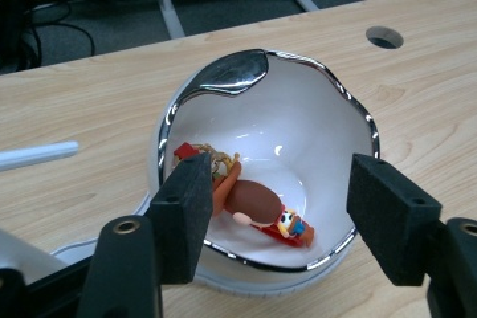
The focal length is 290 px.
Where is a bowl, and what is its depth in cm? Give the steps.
Pixel: (265, 106)
Opposite edges: (223, 291), (291, 54)
Span in the image = √((291 − 223)² + (291 − 54)²) = 247 px
Real span ≈ 15.7 cm
Depth = focal length × real span / span in the image = 290 × 15.7 / 247 = 18.4 cm
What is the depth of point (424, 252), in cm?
7.2
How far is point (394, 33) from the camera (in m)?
0.381
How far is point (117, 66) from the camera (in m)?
0.313
